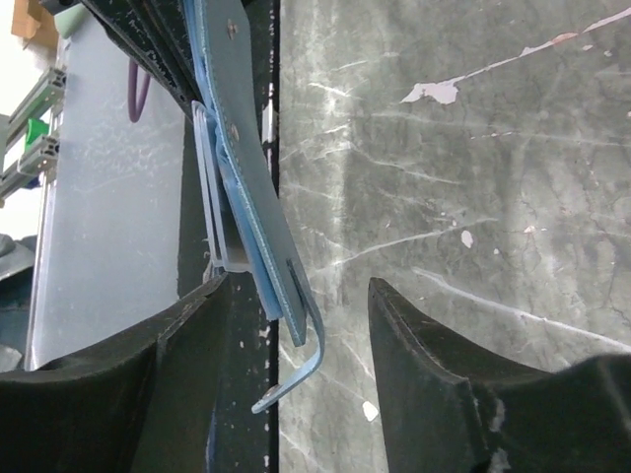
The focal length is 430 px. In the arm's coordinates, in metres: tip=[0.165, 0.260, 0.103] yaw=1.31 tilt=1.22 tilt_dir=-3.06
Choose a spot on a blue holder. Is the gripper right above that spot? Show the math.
Blue holder: at (260, 253)
Where the gripper would land: (296, 288)
Gap right in the image ~ -0.003 m
Gap up in the image ~ 0.012 m
Image right, in the arm's axes = (cos(yaw), sin(yaw)) = (cos(1.31), sin(1.31)) = (0.258, 0.966)
Image up, in the arm's axes = (-sin(yaw), cos(yaw)) = (-0.966, 0.258)
Move = gap right * image right + gap up * image up = -0.003 * (0.258, 0.966) + 0.012 * (-0.966, 0.258) = (-0.012, 0.000) m
Goal = tip + move = (0.165, 0.260) + (-0.012, 0.000) = (0.153, 0.260) m
Length of the move = sqrt((-0.012)**2 + 0.000**2) = 0.012 m
Lined up (within 0.02 m)? 0.012 < 0.02, so yes
